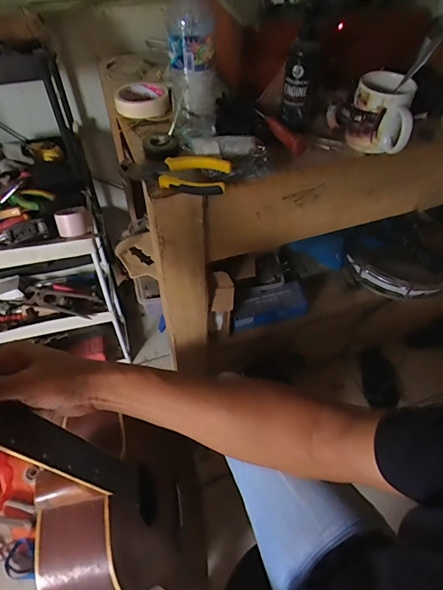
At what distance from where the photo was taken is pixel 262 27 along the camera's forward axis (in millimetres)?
603

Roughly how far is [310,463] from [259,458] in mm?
51

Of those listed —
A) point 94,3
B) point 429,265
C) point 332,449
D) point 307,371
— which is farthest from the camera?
point 307,371

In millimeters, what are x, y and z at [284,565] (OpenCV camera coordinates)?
(86, 370, 530)

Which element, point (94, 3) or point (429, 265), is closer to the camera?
point (94, 3)

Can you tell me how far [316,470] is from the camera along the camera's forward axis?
0.383 meters

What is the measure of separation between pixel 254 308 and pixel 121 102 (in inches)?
19.72

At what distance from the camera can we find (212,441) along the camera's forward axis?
39.8 centimetres

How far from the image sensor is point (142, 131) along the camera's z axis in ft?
2.114

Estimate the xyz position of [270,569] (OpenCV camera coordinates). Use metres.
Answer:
(0.069, 0.386, 0.544)

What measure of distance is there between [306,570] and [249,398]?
302 millimetres

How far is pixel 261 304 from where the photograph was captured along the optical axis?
35.84 inches

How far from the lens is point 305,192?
63.7 centimetres

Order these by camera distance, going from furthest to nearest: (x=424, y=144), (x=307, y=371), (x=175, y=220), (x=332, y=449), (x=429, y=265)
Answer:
1. (x=307, y=371)
2. (x=429, y=265)
3. (x=424, y=144)
4. (x=175, y=220)
5. (x=332, y=449)

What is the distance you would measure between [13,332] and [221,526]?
0.713 metres

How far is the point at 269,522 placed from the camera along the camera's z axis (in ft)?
1.859

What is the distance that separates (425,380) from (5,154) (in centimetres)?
129.4

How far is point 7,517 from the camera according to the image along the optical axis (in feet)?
3.110

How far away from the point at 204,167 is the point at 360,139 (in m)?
0.262

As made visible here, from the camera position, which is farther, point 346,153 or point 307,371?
point 307,371

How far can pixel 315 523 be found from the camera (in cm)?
53.1

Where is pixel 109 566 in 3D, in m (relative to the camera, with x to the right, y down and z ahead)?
(-0.144, 0.349, 0.498)
